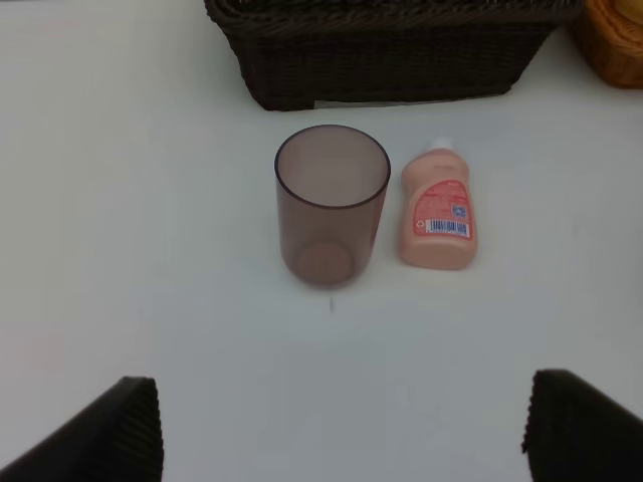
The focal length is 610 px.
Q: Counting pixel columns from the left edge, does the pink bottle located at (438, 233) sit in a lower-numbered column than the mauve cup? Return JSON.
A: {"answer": "no"}
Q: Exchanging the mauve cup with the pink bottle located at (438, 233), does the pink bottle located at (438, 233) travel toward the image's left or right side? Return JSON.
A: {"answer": "left"}
